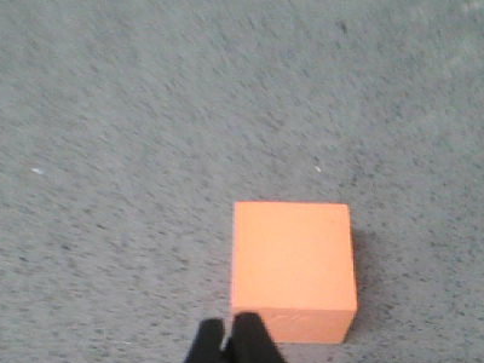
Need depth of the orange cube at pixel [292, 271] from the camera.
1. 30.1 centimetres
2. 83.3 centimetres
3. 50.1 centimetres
1
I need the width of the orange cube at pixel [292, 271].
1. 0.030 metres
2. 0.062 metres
2
